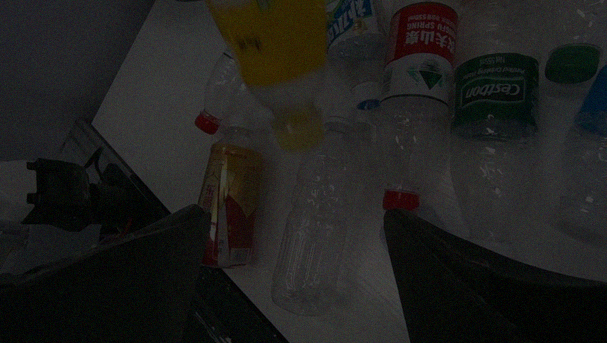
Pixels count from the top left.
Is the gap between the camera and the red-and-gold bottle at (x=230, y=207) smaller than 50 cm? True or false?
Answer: True.
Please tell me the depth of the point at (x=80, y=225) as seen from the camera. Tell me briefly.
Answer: I'd say 44.5 cm.
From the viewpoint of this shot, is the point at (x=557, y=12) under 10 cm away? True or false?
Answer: False.
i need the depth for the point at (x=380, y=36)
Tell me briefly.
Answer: Somewhere near 31.5 cm.
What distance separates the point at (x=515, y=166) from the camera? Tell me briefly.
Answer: Roughly 24.6 cm from the viewpoint.
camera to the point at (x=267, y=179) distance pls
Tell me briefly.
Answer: Somewhere near 41.1 cm.
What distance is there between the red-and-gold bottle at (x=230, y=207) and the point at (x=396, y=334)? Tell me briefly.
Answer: About 21.4 cm apart.
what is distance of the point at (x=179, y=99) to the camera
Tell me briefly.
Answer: It's about 52.9 cm away.
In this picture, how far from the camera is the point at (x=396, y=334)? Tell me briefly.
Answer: About 30.2 cm.
